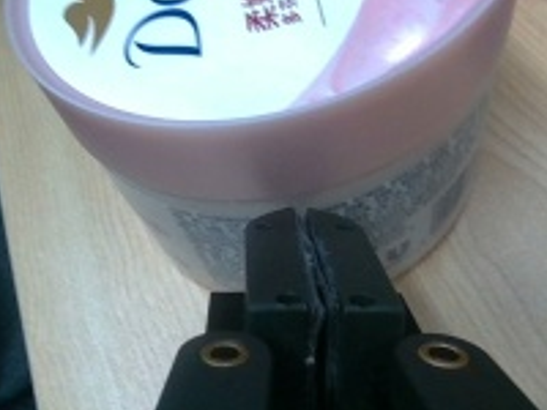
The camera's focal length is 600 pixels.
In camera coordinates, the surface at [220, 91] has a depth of 9 centimetres.
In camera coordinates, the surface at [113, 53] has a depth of 8 centimetres.
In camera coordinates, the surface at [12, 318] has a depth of 19 centimetres.
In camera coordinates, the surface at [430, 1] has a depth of 8 centimetres.
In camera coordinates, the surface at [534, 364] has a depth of 13 centimetres.
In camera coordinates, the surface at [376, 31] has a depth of 8 centimetres.
